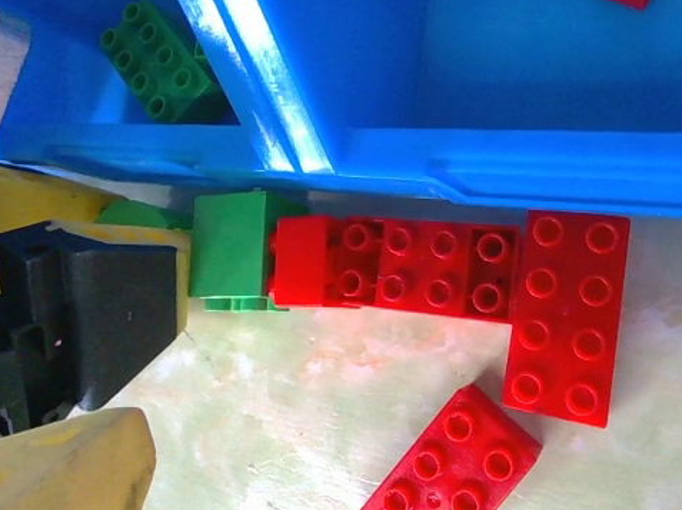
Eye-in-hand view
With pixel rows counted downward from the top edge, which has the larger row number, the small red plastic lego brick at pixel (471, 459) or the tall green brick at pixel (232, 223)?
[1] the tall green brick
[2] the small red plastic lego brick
2
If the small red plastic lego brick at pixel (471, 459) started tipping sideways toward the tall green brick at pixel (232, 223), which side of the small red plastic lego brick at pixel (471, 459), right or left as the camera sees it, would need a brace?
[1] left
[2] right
1
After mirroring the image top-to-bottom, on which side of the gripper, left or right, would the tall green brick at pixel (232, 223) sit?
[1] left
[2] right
1
